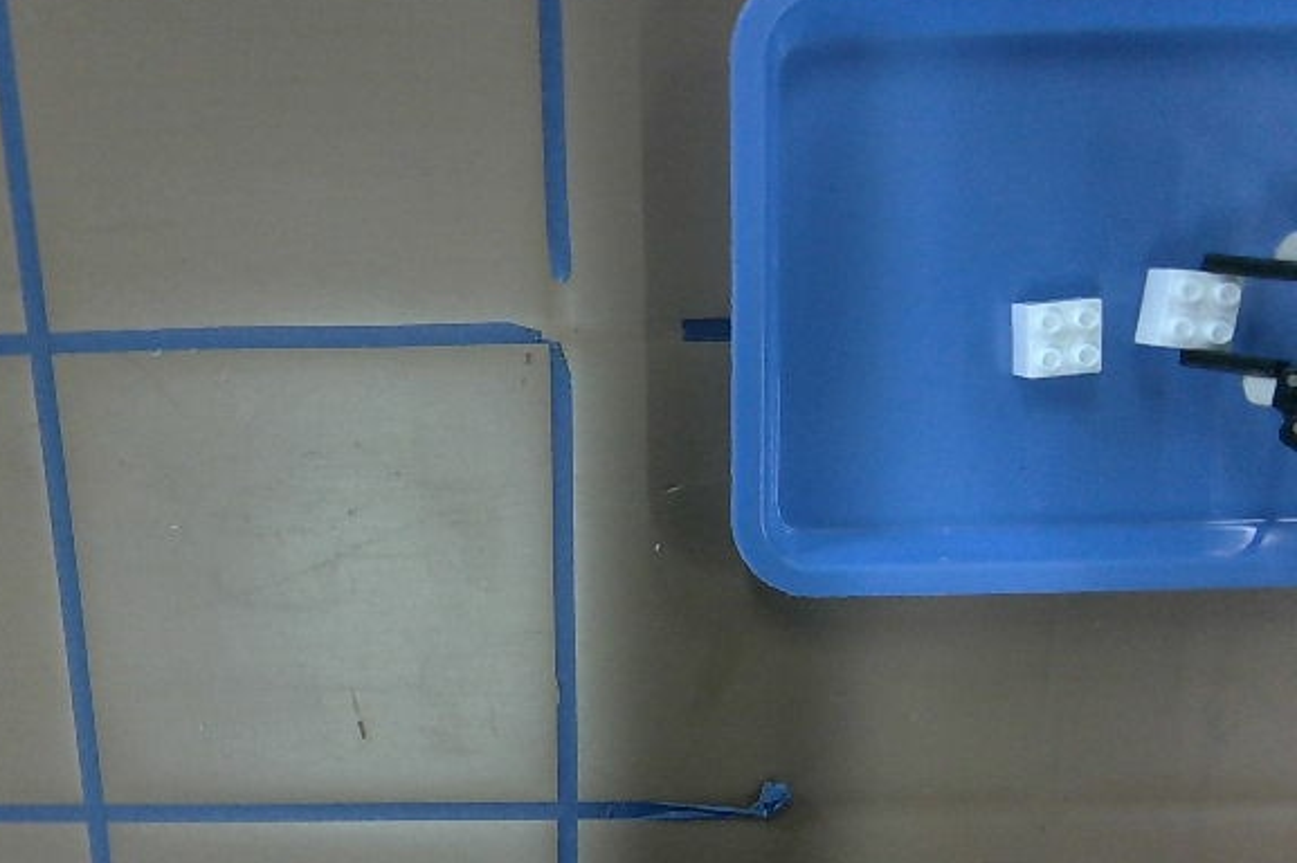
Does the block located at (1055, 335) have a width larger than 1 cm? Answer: yes
